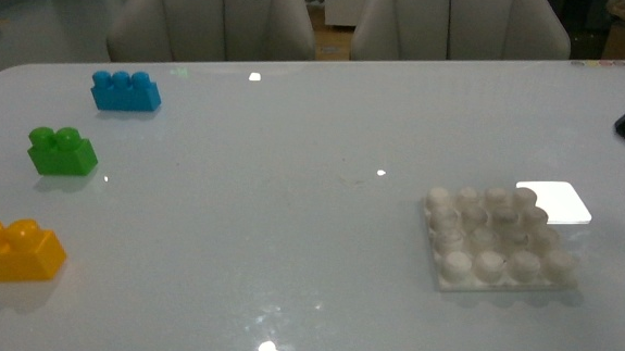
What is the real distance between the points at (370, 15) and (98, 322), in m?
0.804
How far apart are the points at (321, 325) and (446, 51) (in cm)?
82.0
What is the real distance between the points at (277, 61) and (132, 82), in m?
0.453
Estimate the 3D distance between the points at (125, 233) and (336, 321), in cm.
27.6
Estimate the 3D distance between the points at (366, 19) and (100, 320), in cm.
79.0
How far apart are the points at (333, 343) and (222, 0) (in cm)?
91.3
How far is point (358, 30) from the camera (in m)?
0.965
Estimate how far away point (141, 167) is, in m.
0.572
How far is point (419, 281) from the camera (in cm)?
39.1
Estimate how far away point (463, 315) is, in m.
0.380
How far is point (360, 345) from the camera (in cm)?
35.4
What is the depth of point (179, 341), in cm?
35.7
